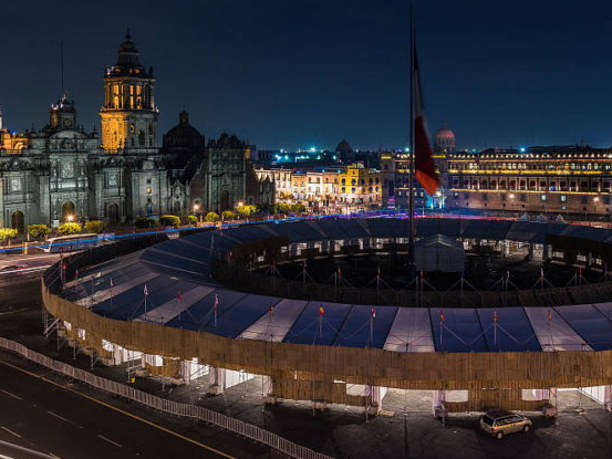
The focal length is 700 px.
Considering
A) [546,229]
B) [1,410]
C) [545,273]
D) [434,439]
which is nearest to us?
[434,439]

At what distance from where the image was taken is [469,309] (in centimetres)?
4553

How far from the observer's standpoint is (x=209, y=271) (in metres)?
64.1

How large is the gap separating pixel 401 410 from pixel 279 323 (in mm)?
9388

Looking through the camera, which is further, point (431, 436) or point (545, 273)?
point (545, 273)

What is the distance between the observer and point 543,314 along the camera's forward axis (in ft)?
143

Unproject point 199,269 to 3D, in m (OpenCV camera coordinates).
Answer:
(-9.18, 3.51, 63.74)

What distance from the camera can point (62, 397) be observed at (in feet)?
158

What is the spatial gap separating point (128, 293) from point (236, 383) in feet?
38.7

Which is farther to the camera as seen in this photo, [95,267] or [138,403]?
[95,267]

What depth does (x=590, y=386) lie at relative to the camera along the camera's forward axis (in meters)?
40.2

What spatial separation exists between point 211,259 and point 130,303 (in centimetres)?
1588

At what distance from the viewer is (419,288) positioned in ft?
189

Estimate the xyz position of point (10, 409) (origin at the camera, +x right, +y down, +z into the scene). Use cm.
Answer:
(-1813, 1119, 4647)

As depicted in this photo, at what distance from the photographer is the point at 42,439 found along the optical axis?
136 ft

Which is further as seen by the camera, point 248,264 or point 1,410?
point 248,264

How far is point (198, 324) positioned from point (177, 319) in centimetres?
205

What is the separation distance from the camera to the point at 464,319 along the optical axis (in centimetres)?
4362

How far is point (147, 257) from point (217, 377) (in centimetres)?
2063

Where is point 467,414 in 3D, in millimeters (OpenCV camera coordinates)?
(9671, 11057, 41413)

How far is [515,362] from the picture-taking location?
130 feet

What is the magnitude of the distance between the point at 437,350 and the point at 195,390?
16.9 metres

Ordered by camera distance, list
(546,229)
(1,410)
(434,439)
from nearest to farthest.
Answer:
(434,439), (1,410), (546,229)
